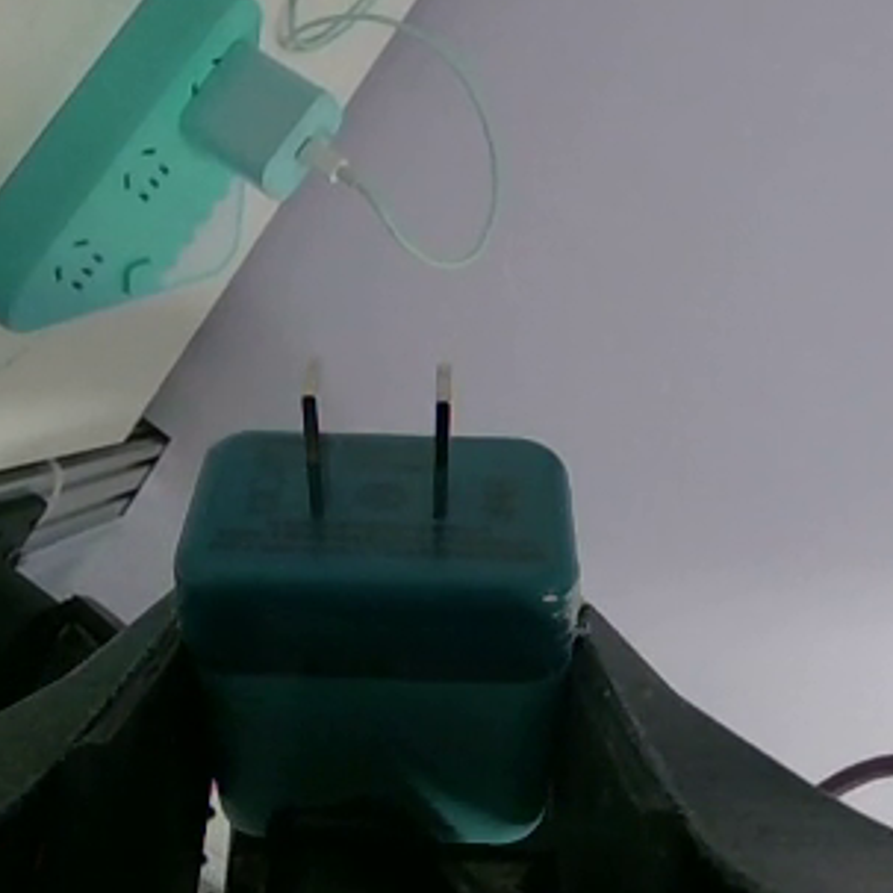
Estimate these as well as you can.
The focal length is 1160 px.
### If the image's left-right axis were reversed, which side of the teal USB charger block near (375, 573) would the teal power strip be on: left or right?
right

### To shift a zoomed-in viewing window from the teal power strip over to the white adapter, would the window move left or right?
right

